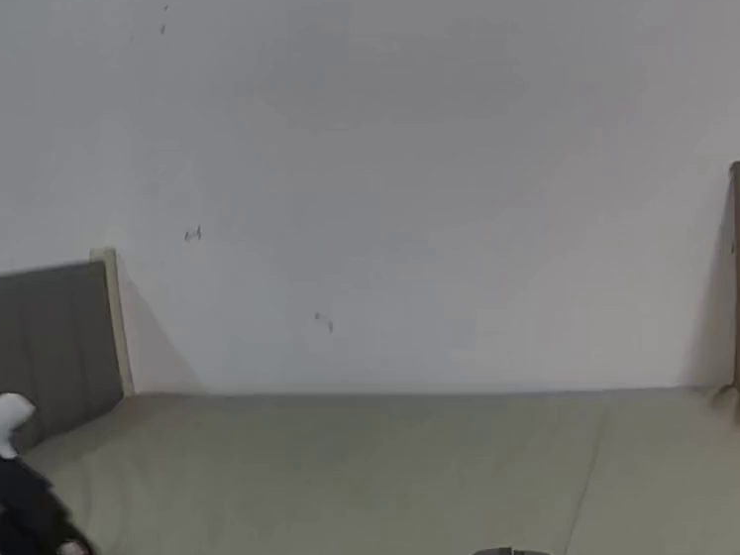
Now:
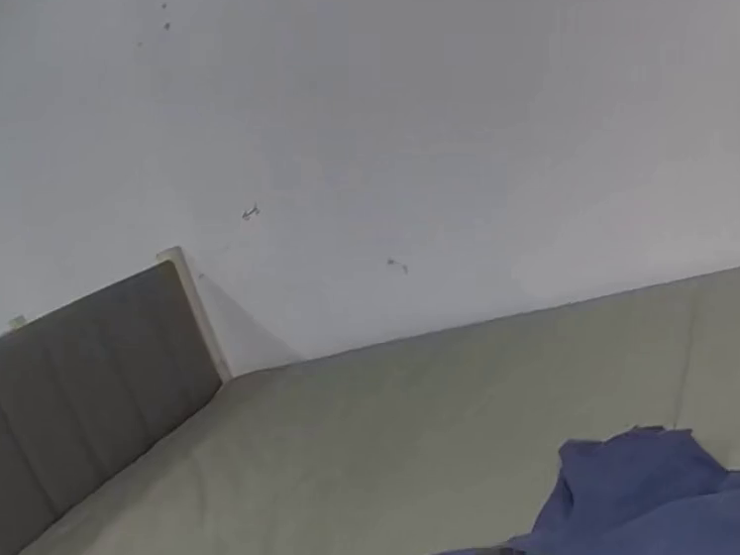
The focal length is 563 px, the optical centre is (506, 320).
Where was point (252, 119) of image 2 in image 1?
[217, 142]
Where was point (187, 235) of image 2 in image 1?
[124, 238]
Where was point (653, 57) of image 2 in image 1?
[611, 176]
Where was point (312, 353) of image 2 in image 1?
[219, 388]
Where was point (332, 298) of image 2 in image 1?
[251, 338]
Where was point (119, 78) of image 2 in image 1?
[101, 63]
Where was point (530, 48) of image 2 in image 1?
[499, 141]
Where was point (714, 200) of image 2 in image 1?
[640, 321]
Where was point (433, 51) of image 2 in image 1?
[407, 122]
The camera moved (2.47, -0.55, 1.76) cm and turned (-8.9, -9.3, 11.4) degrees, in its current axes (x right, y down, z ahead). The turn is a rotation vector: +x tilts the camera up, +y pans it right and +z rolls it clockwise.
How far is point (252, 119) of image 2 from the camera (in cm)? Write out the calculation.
In image 1: (217, 142)
Lens distortion: too large to triangulate
Depth: about 119.9 cm
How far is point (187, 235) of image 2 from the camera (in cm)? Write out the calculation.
In image 1: (124, 238)
Lens distortion: too large to triangulate
Depth: about 132.9 cm
